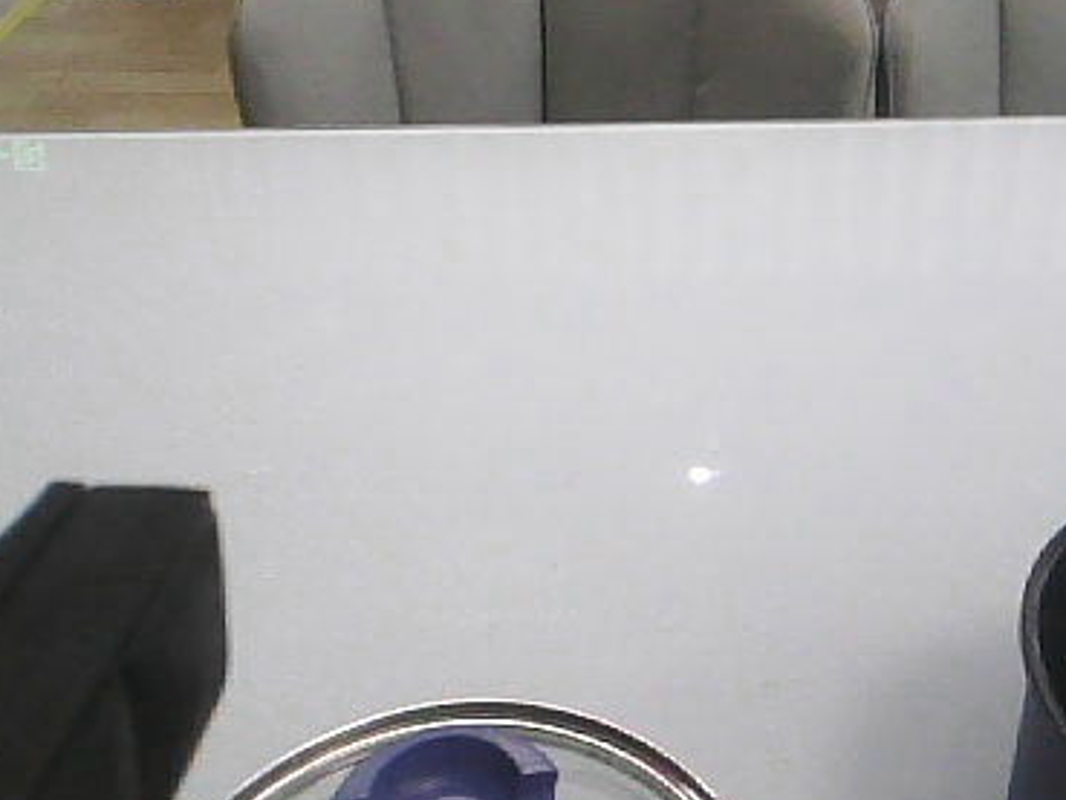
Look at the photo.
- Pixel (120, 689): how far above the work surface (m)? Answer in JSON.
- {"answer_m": 0.28}
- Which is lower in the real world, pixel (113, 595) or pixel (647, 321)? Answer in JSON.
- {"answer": "pixel (647, 321)"}
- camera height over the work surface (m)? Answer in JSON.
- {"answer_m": 0.34}
